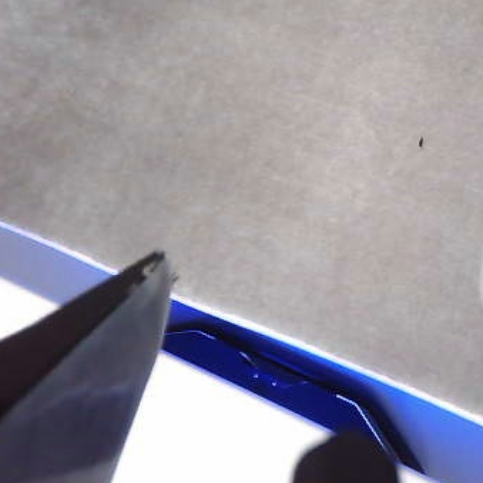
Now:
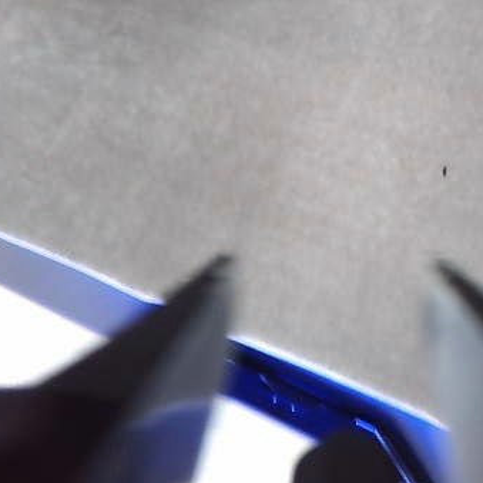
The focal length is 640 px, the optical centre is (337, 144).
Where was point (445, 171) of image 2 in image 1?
[421, 143]
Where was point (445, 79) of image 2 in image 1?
[421, 49]
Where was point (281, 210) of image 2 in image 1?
[257, 183]
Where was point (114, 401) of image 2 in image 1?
on the gripper
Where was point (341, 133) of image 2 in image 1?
[317, 105]
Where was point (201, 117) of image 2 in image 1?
[174, 90]
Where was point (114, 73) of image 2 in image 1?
[83, 45]
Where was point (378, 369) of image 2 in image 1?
[355, 340]
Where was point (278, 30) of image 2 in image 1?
[252, 0]
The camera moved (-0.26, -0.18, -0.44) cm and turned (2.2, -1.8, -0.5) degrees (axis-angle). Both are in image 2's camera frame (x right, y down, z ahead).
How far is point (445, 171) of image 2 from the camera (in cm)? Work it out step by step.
Same point in image 1: (421, 143)
Lens distortion: small
Without the rotation = (421, 143) rotated by (-2.2, 1.8, 0.5) degrees = (442, 168)
Disparity in x = 442 - 445 = -3 px, too small to triangulate
Depth by eye ≈ 37.6 cm
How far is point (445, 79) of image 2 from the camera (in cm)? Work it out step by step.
Same point in image 1: (421, 49)
Lens distortion: small
Without the rotation = (421, 49) rotated by (-2.2, 1.8, 0.5) degrees = (442, 74)
Disparity in y = 74 - 79 = -5 px, too small to triangulate
Depth by eye ≈ 39.6 cm
